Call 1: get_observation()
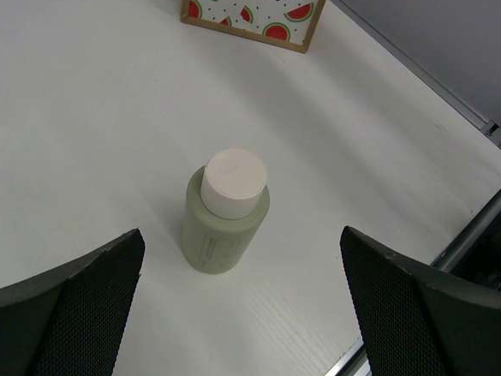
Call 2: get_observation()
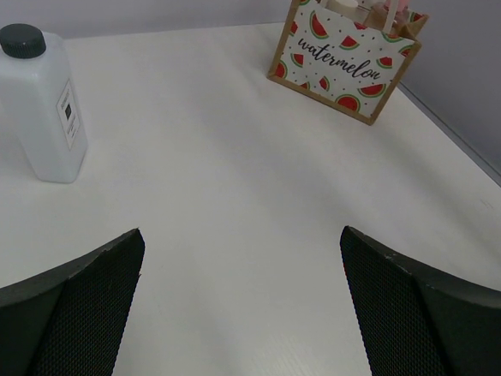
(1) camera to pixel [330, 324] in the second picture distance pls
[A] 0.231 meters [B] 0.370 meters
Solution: [B] 0.370 meters
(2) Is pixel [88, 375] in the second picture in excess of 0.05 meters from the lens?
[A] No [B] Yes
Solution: [B] Yes
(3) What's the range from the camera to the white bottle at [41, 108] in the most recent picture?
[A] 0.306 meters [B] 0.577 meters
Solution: [A] 0.306 meters
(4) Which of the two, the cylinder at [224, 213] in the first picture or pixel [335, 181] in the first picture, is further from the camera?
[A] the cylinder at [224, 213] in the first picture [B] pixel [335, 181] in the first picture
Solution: [B] pixel [335, 181] in the first picture
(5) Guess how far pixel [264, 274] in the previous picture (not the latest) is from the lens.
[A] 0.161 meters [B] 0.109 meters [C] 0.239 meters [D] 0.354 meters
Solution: [D] 0.354 meters
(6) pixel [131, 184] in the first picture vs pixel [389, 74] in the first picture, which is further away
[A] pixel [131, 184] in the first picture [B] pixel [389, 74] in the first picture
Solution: [B] pixel [389, 74] in the first picture
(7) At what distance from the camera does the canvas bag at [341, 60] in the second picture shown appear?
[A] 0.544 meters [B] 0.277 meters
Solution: [A] 0.544 meters
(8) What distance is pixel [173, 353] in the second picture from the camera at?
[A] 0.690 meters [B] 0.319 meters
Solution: [B] 0.319 meters
